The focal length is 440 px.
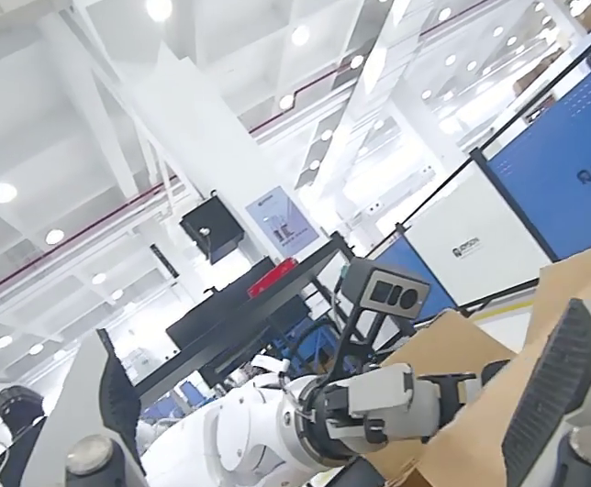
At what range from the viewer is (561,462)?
0.068 meters

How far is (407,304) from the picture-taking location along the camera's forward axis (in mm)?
338

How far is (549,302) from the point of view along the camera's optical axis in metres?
0.492

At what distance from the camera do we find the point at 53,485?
0.085m

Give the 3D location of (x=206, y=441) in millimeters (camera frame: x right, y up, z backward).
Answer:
(-85, -190, -409)

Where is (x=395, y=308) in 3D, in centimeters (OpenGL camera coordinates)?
(7.5, -5.6, -33.3)

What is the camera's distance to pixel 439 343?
55.8cm

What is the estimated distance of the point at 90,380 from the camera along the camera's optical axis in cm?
10.5

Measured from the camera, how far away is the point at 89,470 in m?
0.082

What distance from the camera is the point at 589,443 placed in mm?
68

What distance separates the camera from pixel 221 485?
0.387 metres
